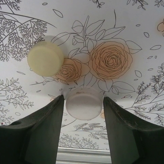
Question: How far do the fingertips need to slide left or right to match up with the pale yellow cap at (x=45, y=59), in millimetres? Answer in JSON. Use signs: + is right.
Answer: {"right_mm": -31}

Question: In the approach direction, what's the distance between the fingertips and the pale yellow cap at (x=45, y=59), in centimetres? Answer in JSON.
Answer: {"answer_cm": 0.6}

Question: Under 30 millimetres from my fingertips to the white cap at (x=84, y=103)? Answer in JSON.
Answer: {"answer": true}

